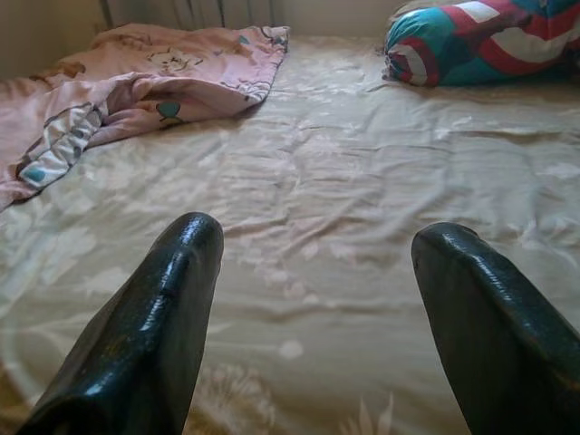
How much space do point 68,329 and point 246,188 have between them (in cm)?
30.3

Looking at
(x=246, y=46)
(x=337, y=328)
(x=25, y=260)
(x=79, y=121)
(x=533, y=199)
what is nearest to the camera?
(x=337, y=328)

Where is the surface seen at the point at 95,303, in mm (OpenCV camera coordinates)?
(-209, 93, 391)

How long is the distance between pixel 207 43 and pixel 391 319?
1.160 metres

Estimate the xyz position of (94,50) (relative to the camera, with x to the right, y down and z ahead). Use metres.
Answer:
(-0.626, -0.537, 1.166)

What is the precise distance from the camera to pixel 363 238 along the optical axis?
47.4 cm

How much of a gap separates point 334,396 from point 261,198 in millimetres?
311

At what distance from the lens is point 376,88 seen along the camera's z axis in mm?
947

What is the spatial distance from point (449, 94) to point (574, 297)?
25.58 inches

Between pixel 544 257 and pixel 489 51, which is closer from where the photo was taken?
pixel 544 257

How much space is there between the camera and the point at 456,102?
0.864 metres

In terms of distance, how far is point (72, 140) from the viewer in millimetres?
625

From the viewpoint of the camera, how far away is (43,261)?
1.419 feet

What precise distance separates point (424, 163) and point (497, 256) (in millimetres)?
606

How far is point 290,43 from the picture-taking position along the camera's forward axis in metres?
1.327

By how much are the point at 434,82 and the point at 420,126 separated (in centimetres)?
24.3

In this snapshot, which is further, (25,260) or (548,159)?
(548,159)

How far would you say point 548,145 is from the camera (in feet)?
2.279

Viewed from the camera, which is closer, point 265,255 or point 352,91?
point 265,255

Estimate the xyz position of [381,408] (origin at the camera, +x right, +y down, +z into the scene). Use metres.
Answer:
(0.080, 0.166, 0.313)

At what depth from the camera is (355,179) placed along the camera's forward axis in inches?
23.42

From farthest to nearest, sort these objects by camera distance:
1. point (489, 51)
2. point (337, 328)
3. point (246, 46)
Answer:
1. point (246, 46)
2. point (489, 51)
3. point (337, 328)

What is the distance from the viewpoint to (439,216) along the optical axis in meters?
0.512
